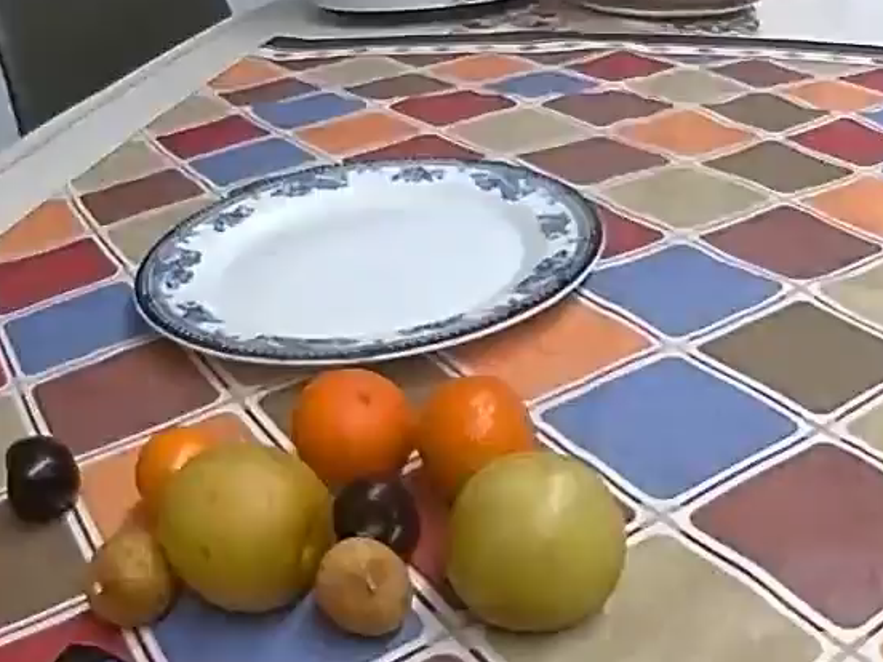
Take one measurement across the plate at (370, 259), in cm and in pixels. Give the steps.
True span ≈ 21.5 cm
Edges: (137, 301), (600, 219)
Span in the image = √((600 - 137)² + (301 - 219)²) = 470 px
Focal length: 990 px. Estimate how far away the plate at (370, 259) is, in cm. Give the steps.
Distance from the camera = focal length · true span / span in the image = 990 · 21.5 / 470 = 45.3 cm
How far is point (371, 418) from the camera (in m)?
0.304
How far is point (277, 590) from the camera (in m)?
0.255
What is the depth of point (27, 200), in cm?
57.0
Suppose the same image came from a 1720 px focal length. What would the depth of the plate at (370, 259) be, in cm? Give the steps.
Distance from the camera = focal length · true span / span in the image = 1720 · 21.5 / 470 = 78.7 cm
